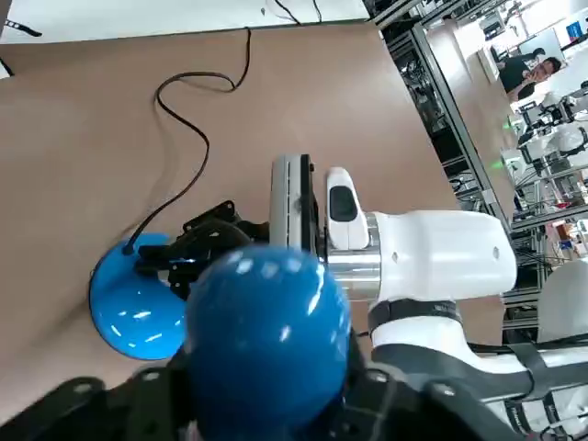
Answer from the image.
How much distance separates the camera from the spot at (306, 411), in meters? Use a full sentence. Along the camera's viewing axis, the spot at (306, 411) is 0.107 meters out.
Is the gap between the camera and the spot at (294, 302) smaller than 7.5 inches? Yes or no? Yes
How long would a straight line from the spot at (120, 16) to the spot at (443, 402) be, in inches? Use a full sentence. The actual distance between the spot at (120, 16) and the spot at (443, 402) is close to 22.7 inches.
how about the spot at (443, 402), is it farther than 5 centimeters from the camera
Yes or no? Yes
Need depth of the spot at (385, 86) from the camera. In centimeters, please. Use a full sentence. In this image, the depth of the spot at (385, 86) is roughly 112.6 centimeters.
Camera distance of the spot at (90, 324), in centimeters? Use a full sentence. The camera is separated from the spot at (90, 324) by 34.7 centimeters.
